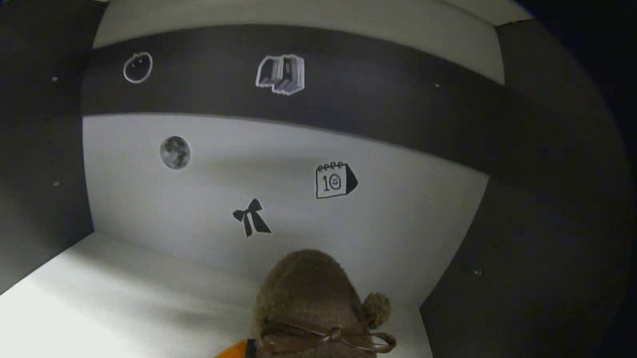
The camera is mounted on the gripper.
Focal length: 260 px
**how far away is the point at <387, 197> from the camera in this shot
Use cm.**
~25.8 cm

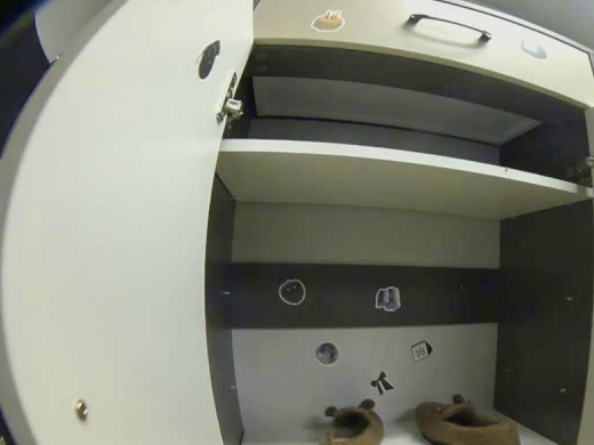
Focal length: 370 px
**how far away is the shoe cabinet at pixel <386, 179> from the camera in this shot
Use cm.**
~48.0 cm

